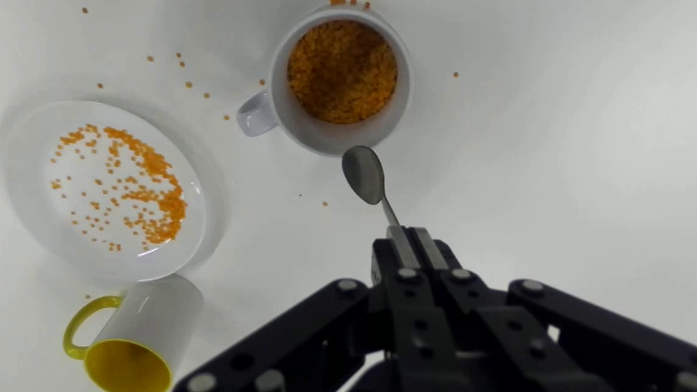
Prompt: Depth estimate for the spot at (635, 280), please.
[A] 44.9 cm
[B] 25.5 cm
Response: A

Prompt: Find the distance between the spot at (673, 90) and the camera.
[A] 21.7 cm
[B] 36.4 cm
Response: B

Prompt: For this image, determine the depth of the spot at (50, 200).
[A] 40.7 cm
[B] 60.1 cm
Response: A

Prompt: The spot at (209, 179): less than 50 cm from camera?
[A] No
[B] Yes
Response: B

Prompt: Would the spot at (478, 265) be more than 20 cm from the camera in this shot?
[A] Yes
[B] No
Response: A

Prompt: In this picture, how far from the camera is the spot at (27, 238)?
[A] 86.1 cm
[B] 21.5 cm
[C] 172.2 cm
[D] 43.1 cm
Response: D

